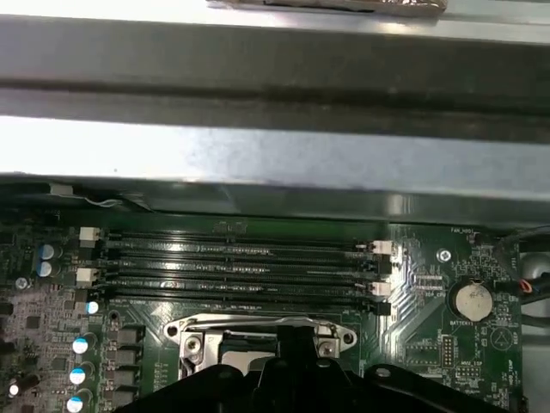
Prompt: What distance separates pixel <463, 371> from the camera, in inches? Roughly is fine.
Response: 7 inches

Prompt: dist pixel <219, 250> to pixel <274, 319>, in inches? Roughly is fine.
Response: 2 inches

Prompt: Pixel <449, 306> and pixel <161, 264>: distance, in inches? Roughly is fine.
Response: 6 inches

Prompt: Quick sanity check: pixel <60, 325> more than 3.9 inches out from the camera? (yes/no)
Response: Yes

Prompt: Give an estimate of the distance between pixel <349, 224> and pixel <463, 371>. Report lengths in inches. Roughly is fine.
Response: 4 inches

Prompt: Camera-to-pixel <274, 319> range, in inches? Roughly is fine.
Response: 7 inches

